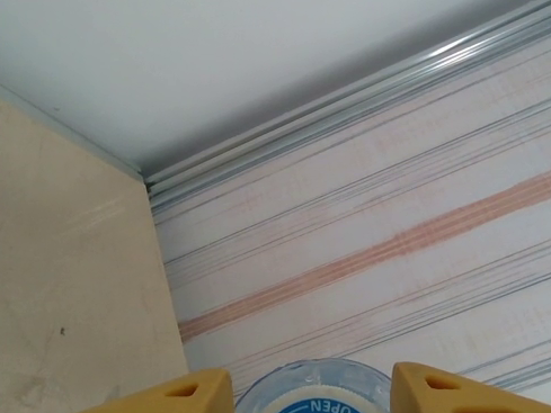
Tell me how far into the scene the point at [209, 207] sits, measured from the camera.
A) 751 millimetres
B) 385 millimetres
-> A) 751 millimetres
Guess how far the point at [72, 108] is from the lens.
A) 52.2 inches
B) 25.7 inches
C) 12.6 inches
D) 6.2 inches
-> B) 25.7 inches
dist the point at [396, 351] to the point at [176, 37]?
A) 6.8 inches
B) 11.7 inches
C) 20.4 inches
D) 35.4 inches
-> C) 20.4 inches
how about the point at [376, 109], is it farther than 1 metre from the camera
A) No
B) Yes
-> A) No
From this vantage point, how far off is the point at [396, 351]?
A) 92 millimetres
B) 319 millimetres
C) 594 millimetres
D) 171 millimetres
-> C) 594 millimetres
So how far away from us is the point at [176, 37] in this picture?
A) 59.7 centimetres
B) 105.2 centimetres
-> A) 59.7 centimetres
